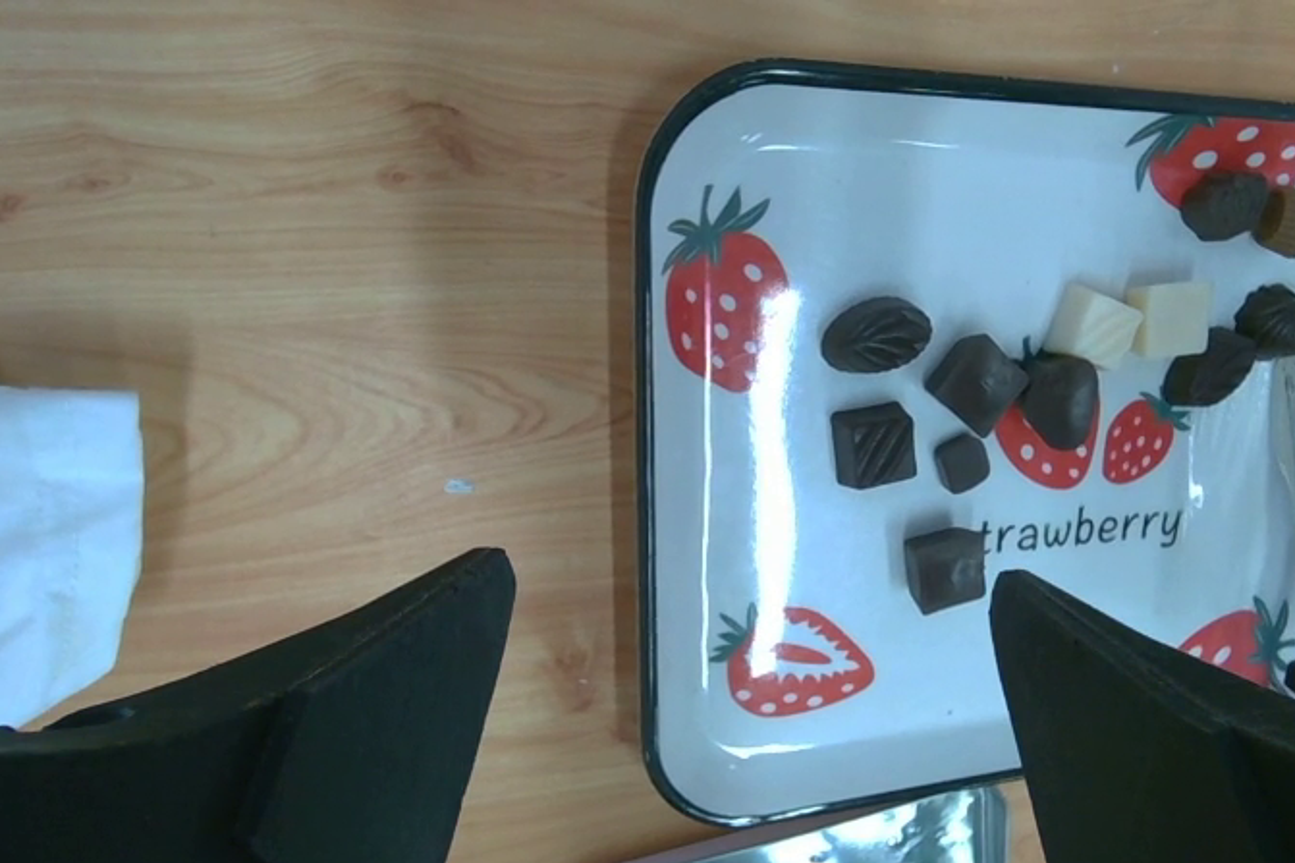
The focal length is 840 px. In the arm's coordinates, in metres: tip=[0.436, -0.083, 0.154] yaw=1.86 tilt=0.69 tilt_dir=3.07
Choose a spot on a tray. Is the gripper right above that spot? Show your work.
Tray: at (938, 192)
Spot straight below the gripper: (643, 439)
Error right in the picture ≈ 0.100 m
Error up in the picture ≈ 0.080 m
Picture right, in the arm's axes = (cos(yaw), sin(yaw)) = (cos(1.86), sin(1.86)) = (-0.285, 0.958)
Picture up, in the arm's axes = (-sin(yaw), cos(yaw)) = (-0.958, -0.285)
Move = error right · picture right + error up · picture up = 0.100 · (-0.285, 0.958) + 0.080 · (-0.958, -0.285) = (-0.105, 0.073) m
Goal = tip + move = (0.436, -0.083) + (-0.105, 0.073) = (0.331, -0.010) m
Length of the move = √((-0.105)² + 0.073²) = 0.128 m
Lined up (within 0.02 m)? 0.128 ≥ 0.02, so no
